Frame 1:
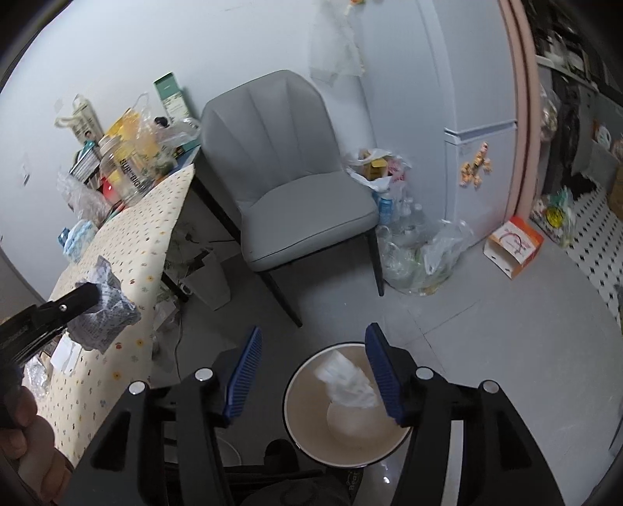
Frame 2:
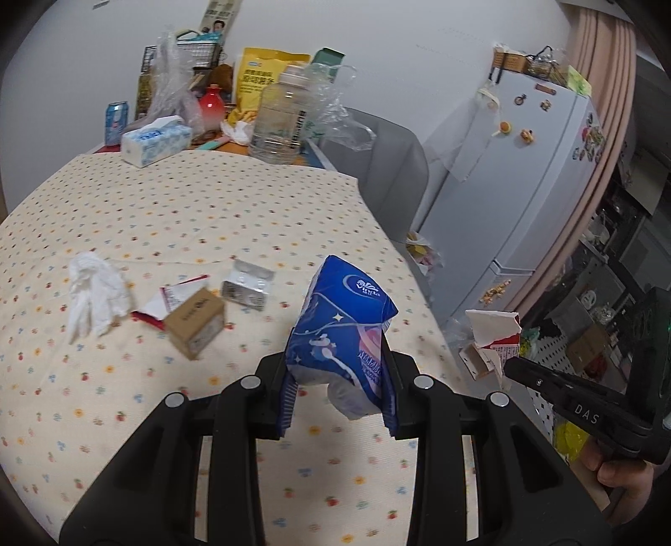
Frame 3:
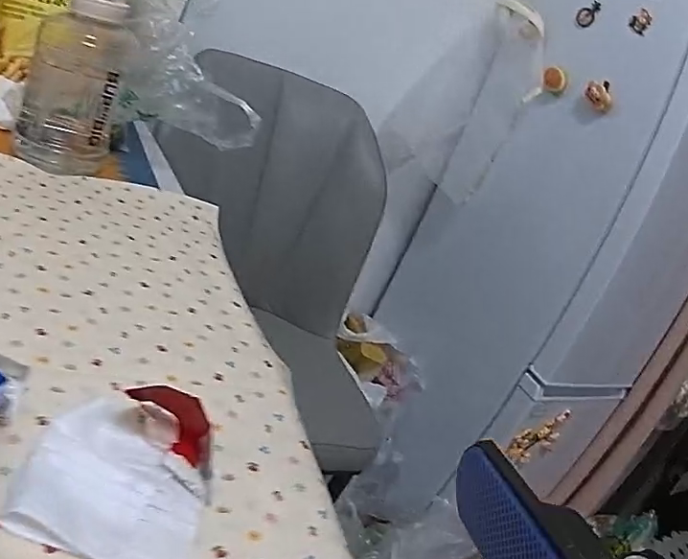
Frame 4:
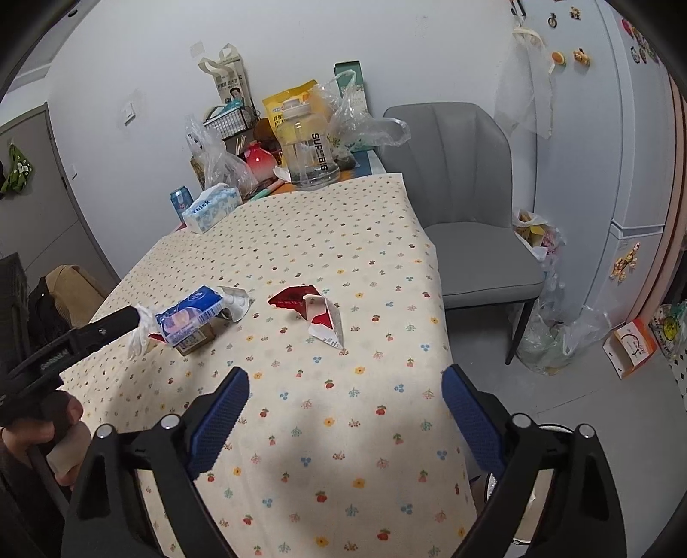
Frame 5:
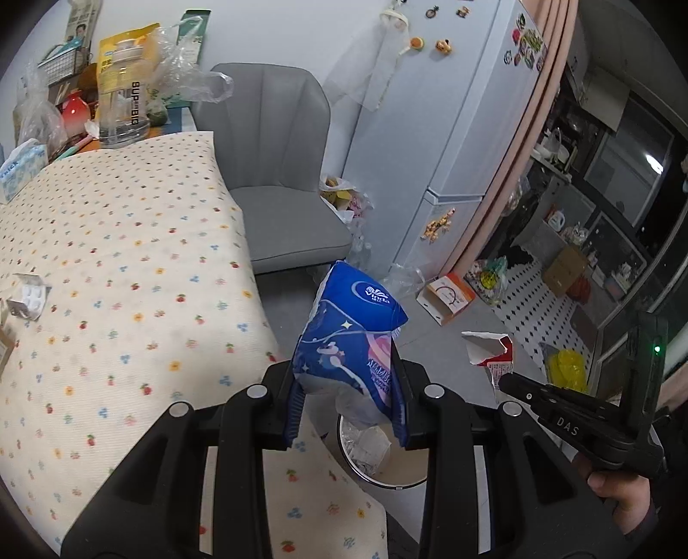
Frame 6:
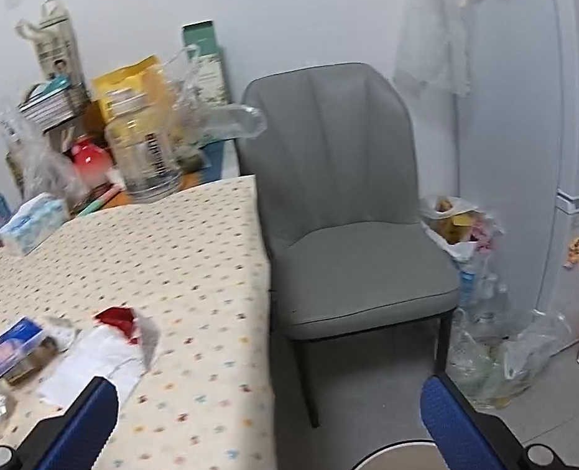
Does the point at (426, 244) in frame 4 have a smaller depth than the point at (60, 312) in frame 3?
Yes
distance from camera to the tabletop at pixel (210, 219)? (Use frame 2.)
303 mm
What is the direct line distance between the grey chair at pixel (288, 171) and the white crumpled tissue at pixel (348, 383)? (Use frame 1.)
800 mm
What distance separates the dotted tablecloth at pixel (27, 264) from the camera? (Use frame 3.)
425 mm
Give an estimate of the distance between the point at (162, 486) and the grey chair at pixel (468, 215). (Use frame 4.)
1051 mm
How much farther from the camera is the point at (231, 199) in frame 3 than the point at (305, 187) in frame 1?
249 mm
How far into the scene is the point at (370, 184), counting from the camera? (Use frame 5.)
1125 mm
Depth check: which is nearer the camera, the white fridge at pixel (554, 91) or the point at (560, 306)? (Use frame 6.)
The white fridge at pixel (554, 91)
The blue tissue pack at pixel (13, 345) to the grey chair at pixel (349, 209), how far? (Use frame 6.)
948 mm
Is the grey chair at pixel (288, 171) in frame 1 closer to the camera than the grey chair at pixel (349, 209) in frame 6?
Yes
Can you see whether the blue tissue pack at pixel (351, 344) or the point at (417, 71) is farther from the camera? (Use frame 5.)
The point at (417, 71)
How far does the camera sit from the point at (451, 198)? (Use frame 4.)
868 mm
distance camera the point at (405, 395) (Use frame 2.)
73 mm
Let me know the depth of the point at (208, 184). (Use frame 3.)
1048 mm
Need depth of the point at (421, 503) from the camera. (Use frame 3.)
1294 mm
